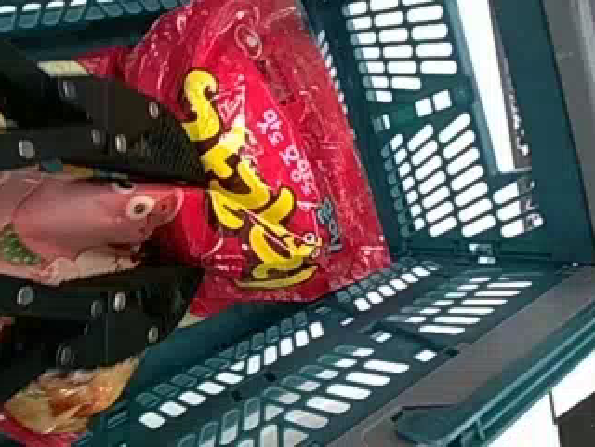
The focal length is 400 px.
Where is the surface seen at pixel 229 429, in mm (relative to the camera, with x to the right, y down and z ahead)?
(-25, 77, 152)

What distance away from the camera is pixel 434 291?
0.681 ft

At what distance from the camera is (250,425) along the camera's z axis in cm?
14.9

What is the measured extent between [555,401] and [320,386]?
177.5cm

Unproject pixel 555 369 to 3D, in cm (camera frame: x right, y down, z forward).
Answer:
(8.2, 4.7, 12.2)

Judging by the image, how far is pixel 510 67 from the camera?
166mm

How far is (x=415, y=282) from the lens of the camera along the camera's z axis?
229 mm

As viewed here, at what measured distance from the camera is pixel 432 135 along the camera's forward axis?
224 millimetres

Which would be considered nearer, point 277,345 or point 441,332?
point 441,332

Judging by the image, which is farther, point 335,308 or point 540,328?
point 335,308

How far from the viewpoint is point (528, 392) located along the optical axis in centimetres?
11.7

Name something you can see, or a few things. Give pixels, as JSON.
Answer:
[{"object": "red snack bag", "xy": [294, 112]}]

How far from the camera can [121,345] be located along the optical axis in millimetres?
144

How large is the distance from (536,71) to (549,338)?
10.5cm

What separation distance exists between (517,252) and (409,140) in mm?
91

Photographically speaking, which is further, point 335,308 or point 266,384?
point 335,308

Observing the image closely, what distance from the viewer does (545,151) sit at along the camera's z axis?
6.49 inches

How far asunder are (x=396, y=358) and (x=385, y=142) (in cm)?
15.1
